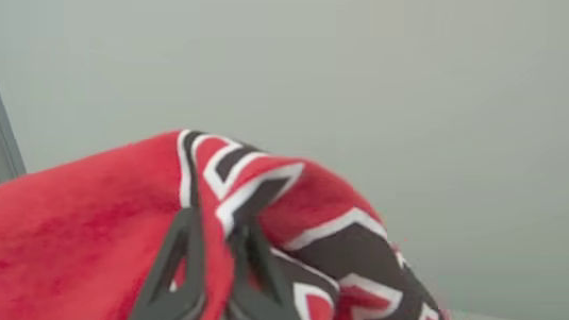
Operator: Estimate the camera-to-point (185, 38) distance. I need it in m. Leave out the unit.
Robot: 0.393
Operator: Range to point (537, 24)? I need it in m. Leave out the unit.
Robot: 0.388
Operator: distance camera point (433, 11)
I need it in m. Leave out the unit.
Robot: 0.384
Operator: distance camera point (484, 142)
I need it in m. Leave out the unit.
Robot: 0.436
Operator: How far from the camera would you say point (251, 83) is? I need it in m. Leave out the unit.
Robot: 0.411
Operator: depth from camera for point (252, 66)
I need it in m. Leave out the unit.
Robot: 0.405
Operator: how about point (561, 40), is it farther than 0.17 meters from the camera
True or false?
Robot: true
